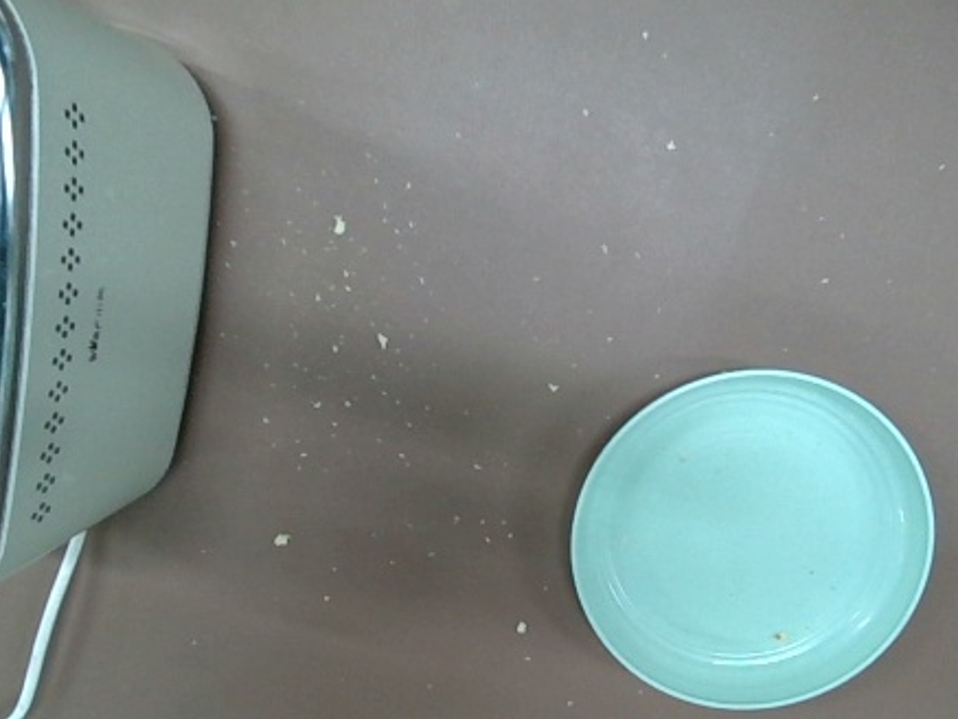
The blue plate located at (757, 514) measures 0.199 m across.
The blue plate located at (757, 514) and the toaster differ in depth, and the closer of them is the toaster.
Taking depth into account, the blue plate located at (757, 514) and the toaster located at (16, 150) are 0.388 m apart.
